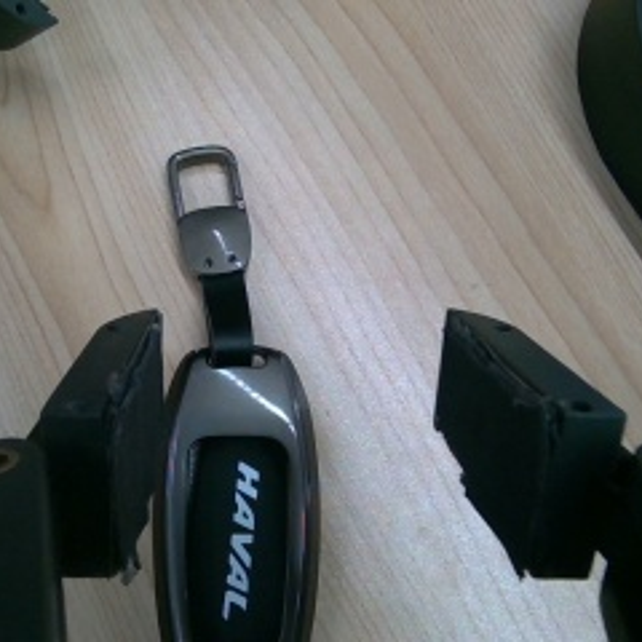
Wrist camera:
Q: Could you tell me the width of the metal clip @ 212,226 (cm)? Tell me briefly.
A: Just about 2.0 centimeters.
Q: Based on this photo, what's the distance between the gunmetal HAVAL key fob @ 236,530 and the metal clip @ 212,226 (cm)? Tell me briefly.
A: Best guess: 8.3 centimeters.
